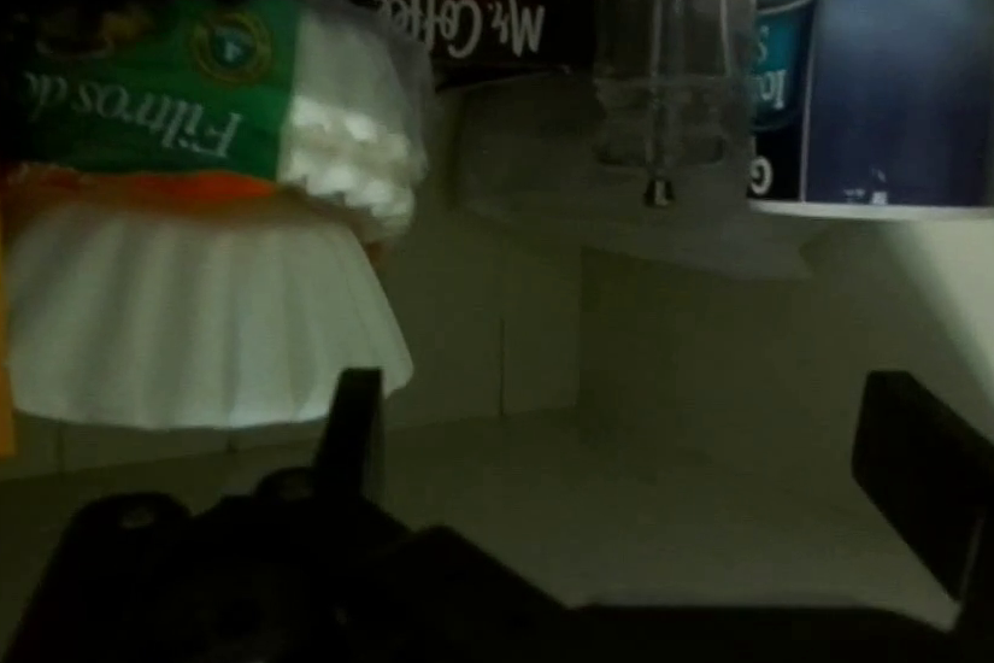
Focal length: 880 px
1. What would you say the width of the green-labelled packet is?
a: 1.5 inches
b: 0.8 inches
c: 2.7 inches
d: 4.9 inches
a: 1.5 inches
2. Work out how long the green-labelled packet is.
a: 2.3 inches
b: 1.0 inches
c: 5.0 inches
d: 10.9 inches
a: 2.3 inches
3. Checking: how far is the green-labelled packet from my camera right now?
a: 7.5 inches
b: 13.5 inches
a: 7.5 inches
